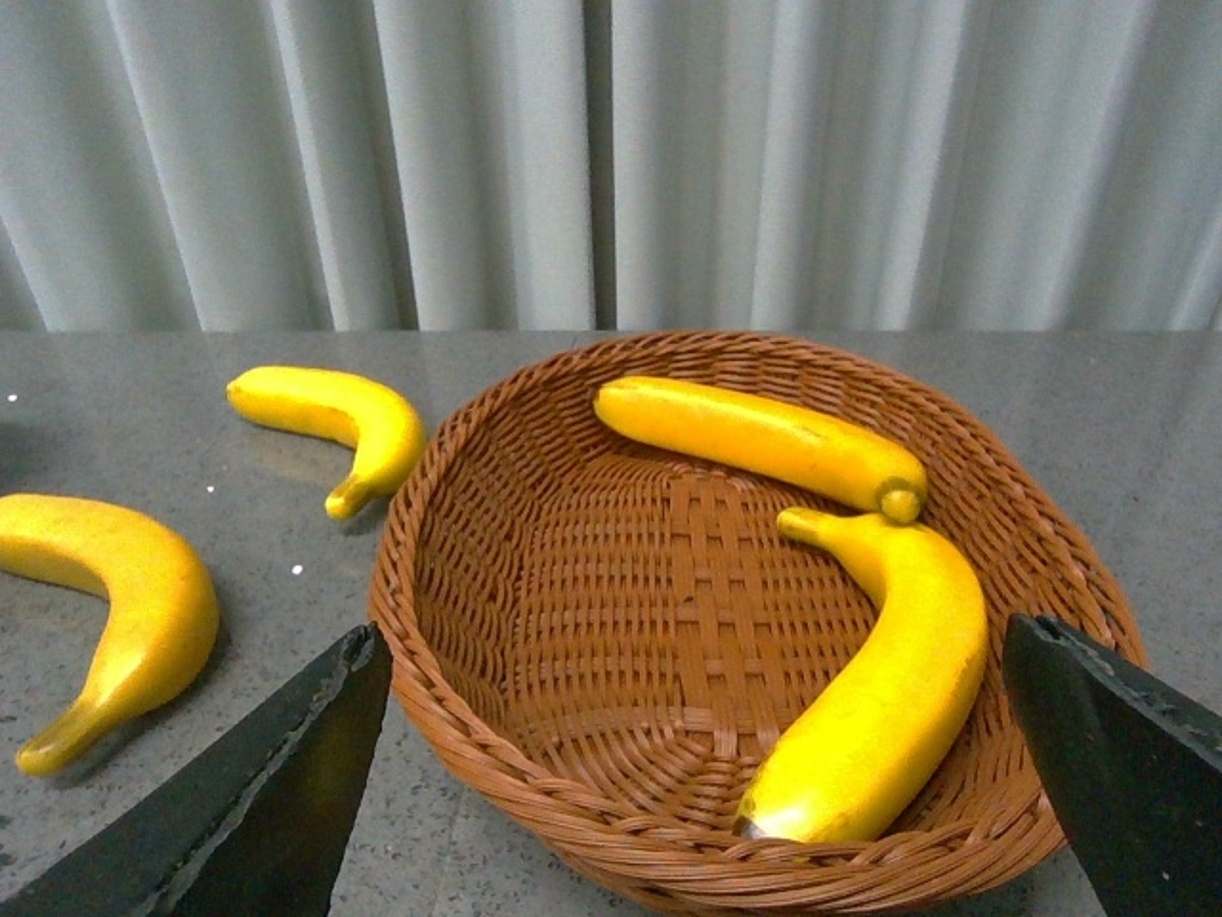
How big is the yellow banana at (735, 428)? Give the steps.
Actual span: about 17.3 cm
Edge pixels: (602, 387), (927, 488)
Span in pixels = sqrt((927 - 602)^2 + (488 - 387)^2) = 340 px
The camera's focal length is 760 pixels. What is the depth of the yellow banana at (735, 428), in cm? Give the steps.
Depth = focal length * actual span / span in pixels = 760 * 17.3 / 340 = 38.7 cm
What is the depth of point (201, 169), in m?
0.606
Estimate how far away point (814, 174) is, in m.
0.599
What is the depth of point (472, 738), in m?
0.198
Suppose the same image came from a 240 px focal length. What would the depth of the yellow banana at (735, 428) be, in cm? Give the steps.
Depth = focal length * actual span / span in pixels = 240 * 17.3 / 340 = 12.2 cm
